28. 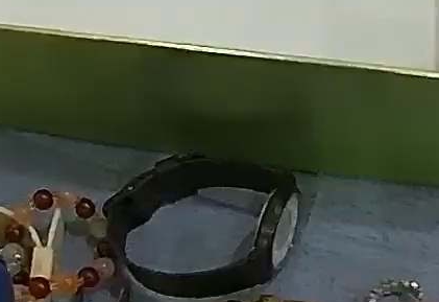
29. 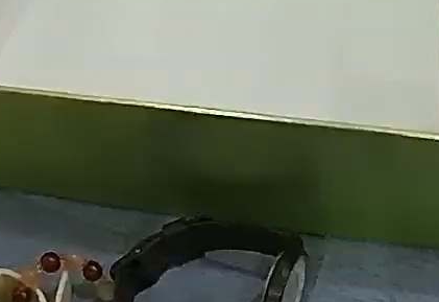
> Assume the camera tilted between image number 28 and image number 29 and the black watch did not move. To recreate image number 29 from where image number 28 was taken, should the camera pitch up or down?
up
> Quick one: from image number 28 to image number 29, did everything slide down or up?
down
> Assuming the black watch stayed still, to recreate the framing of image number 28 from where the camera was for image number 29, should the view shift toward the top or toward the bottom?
toward the bottom
